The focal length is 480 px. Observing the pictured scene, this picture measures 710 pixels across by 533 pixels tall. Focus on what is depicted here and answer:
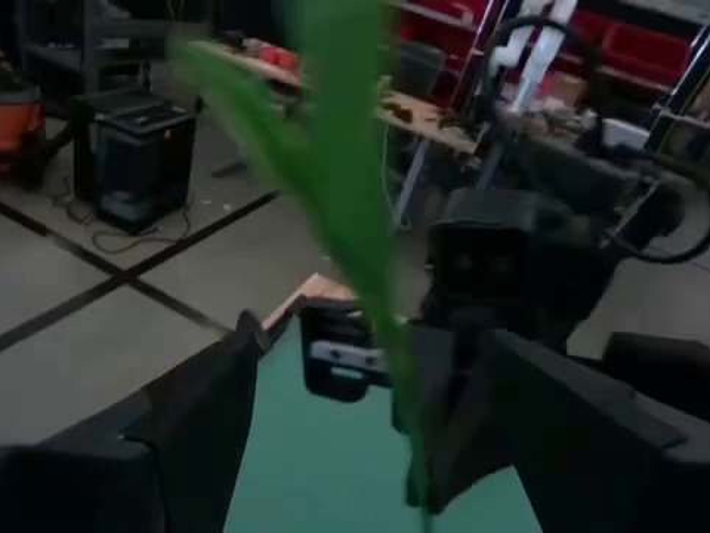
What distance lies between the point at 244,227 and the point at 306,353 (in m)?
2.704

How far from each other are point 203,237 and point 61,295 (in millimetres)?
845

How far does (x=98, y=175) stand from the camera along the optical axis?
2409mm

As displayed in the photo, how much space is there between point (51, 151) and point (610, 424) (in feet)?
10.235

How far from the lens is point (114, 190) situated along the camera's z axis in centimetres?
242.8

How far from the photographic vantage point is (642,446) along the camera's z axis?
0.062 metres

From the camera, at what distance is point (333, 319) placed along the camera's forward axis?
0.872ft

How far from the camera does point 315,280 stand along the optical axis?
37.34 inches

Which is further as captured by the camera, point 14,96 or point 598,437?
point 14,96

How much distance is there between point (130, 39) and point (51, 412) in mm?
3117

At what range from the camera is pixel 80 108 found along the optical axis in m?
2.322

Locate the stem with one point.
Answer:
(360, 222)

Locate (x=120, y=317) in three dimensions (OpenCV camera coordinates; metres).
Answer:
(-0.981, 0.213, 1.951)

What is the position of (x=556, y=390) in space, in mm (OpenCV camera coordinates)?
(33, 20, 80)

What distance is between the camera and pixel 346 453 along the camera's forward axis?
24.58 inches

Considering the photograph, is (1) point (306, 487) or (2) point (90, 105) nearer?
(1) point (306, 487)

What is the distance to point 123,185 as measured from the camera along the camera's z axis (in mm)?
2407

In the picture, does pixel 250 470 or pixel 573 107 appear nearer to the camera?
pixel 250 470
